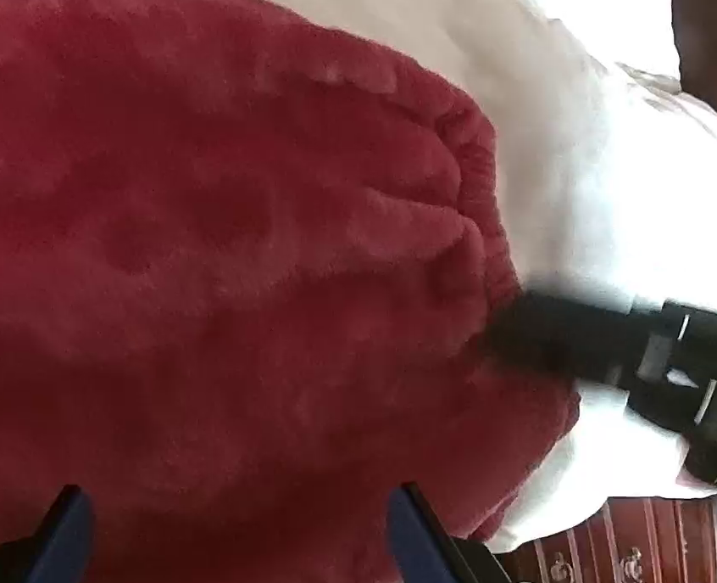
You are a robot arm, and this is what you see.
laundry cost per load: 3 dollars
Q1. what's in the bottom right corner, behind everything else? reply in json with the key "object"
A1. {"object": "reddish-brown wooden furniture with metal handles"}

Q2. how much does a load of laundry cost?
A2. 3 dollars

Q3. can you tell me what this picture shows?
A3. a fuzzy dark red piece of fabric with a gathered edge lies over pale bedding, with a blurry black gripper reaching in from the right and two gripper tips at the bottom.

Q4. Compute the depth of the point near 95,303 in camera coordinates. Measure in inches.
A4. 4.7 inches.

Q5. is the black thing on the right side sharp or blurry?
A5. blurry

